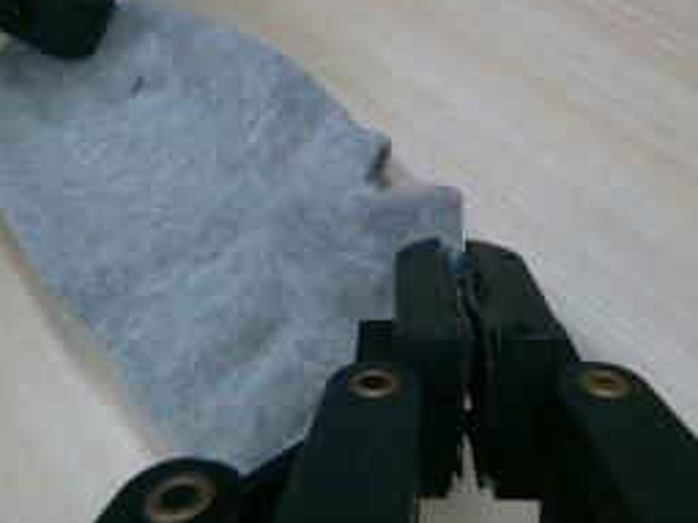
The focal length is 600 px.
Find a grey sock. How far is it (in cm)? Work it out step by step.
Location: (182, 168)
Opposite edges: (88, 321), (295, 66)
Span in the image = sqrt((295 - 88)^2 + (321 - 66)^2) = 328 px
True span ≈ 8.3 cm
Distance from the camera = focal length * true span / span in the image = 600 * 8.3 / 328 = 15.2 cm
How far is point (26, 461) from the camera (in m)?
0.135
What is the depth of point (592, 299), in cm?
14.0
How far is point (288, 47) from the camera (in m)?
0.189
